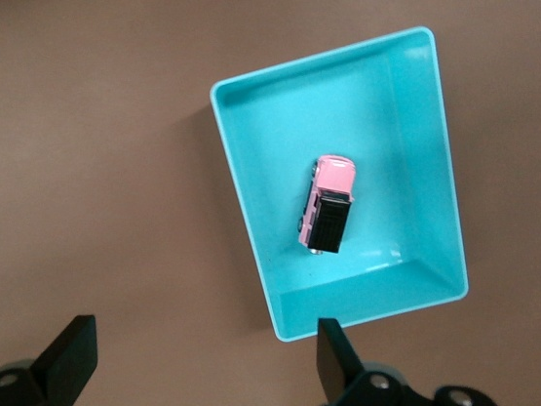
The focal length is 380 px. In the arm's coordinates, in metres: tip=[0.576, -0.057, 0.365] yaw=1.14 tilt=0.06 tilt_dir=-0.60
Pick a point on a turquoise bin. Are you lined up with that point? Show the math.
Turquoise bin: at (428, 140)
Spot straight below the gripper: (227, 186)
Offset right in the picture ≈ 0.235 m
Offset up in the picture ≈ 0.063 m
Picture right, in the arm's axes = (cos(yaw), sin(yaw)) = (cos(1.14), sin(1.14)) = (0.418, 0.909)
Picture up, in the arm's axes = (-sin(yaw), cos(yaw)) = (-0.909, 0.418)
Move = offset right · picture right + offset up · picture up = 0.235 · (0.418, 0.909) + 0.063 · (-0.909, 0.418) = (0.041, 0.240) m
Target = tip + move = (0.576, -0.057) + (0.041, 0.240) = (0.617, 0.183) m
Distance to move = √(0.041² + 0.240²) = 0.243 m
Lined up (within 0.02 m)? 0.243 ≥ 0.02, so no
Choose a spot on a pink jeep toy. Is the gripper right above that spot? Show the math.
Pink jeep toy: at (328, 205)
Spot straight below the gripper: (227, 186)
Offset right in the picture ≈ 0.126 m
Offset up in the picture ≈ -0.017 m
Picture right, in the arm's axes = (cos(yaw), sin(yaw)) = (cos(1.14), sin(1.14)) = (0.418, 0.909)
Picture up, in the arm's axes = (-sin(yaw), cos(yaw)) = (-0.909, 0.418)
Move = offset right · picture right + offset up · picture up = 0.126 · (0.418, 0.909) + (-0.017) · (-0.909, 0.418) = (0.068, 0.107) m
Target = tip + move = (0.576, -0.057) + (0.068, 0.107) = (0.644, 0.050) m
Distance to move = √(0.068² + 0.107²) = 0.127 m
Lined up (within 0.02 m)? 0.127 ≥ 0.02, so no
